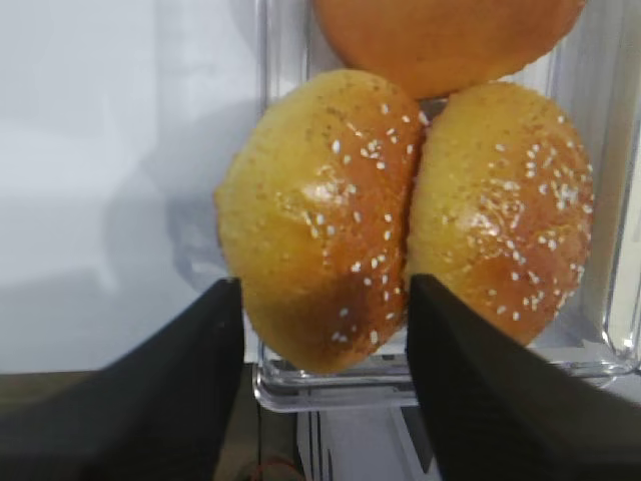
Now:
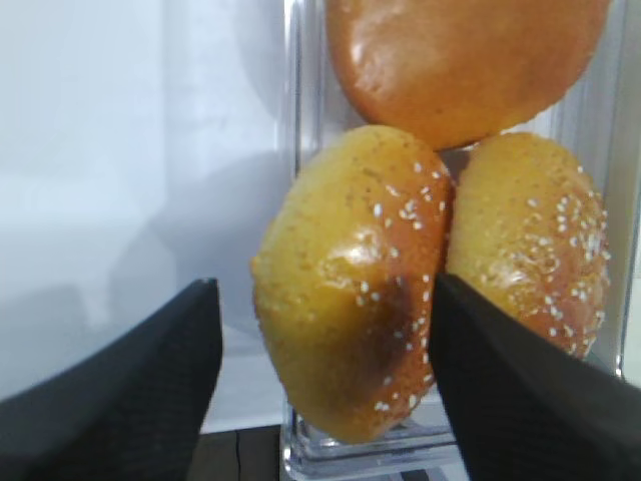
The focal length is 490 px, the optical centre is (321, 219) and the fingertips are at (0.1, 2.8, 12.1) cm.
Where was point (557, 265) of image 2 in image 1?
[522, 210]
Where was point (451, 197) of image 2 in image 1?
[421, 142]
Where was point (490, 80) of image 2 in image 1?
[473, 29]
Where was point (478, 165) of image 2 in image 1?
[451, 111]
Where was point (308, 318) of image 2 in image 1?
[264, 246]
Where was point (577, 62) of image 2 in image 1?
[566, 13]
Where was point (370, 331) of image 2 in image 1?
[326, 263]
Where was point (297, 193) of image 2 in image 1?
[260, 129]
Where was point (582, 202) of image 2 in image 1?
[558, 151]
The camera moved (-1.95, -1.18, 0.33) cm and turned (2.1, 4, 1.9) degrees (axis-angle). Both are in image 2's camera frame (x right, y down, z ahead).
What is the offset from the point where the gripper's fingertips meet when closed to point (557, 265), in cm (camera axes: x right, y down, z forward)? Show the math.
Match in image 1: (522, 210)
Lens distortion: small
Corrected for the turn = (522, 210) rotated by (-2.1, -4, -1.9) degrees = (483, 222)
Parallax in x = 483 - 557 = -74 px
Pixels from centre = 483 - 321 = 162 px
Depth = (focal length * move right - pixels from centre * move ahead) / parallax = (490 * (-1.95) - 162 * 0.33) / (-74) = (-955.5 - 53.46) / (-74) = -1008.96 / (-74) = 13.6 cm
Right of the camera = (x - centre x) * depth / focal length = (557 - 321) * 13.6 / 490 = 6.6 cm
Down from the camera = (y - centre y) * depth / focal length = (265 - 219) * 13.6 / 490 = 1.3 cm
Offset = (right, down, depth) - fingertips = (6.6, 1.3, 13.6) - (0.1, 2.8, 12.1) = (6.5, -1.5, 1.5) cm
If I closed now, would that point be between the fingertips? no
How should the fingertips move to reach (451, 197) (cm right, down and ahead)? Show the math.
Match in image 1: (421, 142)
Lens distortion: small
Corrected for the turn = (421, 142) rotated by (-2.1, -4, -1.9) degrees = (383, 158)
Parallax in x = 383 - 451 = -68 px
Pixels from centre = 383 - 321 = 62 px
Depth = (focal length * move right - pixels from centre * move ahead) / parallax = (490 * (-1.95) - 62 * 0.33) / (-68) = (-955.5 - 20.46) / (-68) = -975.96 / (-68) = 14.4 cm
Right of the camera = (x - centre x) * depth / focal length = (451 - 321) * 14.4 / 490 = 3.8 cm
Down from the camera = (y - centre y) * depth / focal length = (197 - 219) * 14.4 / 490 = -0.6 cm
Offset = (right, down, depth) - fingertips = (3.8, -0.6, 14.4) - (0.1, 2.8, 12.1) = (3.7, -3.4, 2.3) cm
If I closed now, would that point be between the fingertips? no
